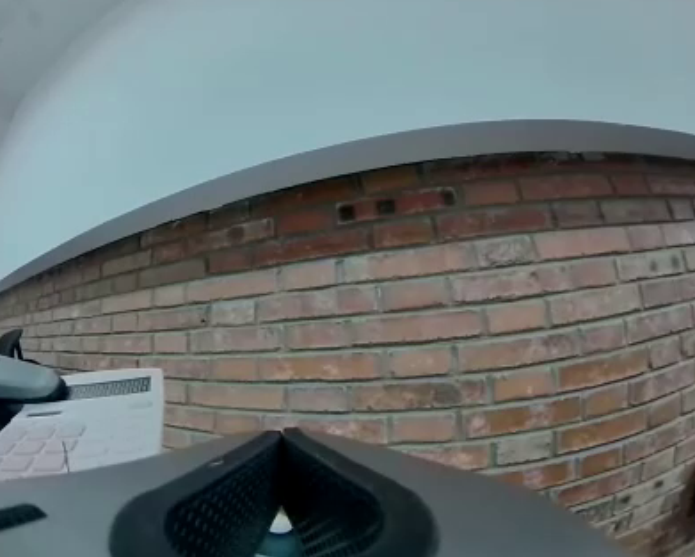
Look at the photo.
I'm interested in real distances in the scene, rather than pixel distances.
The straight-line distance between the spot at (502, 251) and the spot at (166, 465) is fifty-five centimetres.
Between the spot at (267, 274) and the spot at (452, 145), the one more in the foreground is the spot at (452, 145).
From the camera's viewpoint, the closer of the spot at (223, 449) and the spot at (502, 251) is the spot at (223, 449).
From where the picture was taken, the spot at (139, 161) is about forty-seven centimetres away.
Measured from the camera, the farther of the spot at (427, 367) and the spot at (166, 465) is the spot at (427, 367).
